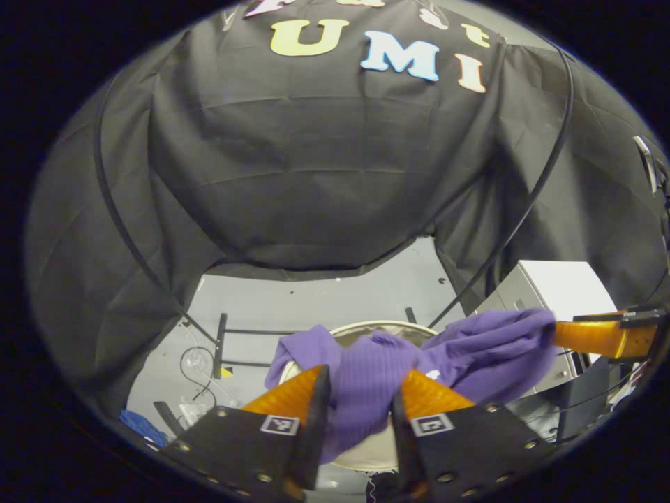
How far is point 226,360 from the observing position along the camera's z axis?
0.746m

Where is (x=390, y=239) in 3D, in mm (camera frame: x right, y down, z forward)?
(308, -78, 1210)

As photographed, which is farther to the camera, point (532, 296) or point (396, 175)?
point (396, 175)

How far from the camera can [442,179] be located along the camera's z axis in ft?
3.551

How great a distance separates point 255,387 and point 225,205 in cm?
88.8

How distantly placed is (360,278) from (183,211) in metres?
0.989

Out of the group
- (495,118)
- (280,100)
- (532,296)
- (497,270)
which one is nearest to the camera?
(532,296)

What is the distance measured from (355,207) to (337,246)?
0.256 m

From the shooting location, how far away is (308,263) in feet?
3.826

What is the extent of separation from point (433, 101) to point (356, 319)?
1.215m

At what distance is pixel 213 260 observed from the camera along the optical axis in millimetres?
1091

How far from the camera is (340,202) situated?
0.997m

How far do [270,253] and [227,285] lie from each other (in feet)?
0.978

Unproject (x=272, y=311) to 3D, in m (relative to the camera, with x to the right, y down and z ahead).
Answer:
(-0.291, 0.313, 0.964)

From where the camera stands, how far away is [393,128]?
2.624ft

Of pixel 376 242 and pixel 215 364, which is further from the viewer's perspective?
pixel 376 242

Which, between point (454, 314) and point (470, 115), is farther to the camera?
point (454, 314)

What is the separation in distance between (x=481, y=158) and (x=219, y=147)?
130.1 centimetres

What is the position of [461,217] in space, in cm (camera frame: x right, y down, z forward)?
(77.6, -24.1, 119.8)

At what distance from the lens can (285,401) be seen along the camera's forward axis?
0.084m

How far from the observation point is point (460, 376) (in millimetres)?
126

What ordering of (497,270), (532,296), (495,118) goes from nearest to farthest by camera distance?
(532,296)
(495,118)
(497,270)

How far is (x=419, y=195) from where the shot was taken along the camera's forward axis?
1.063 m
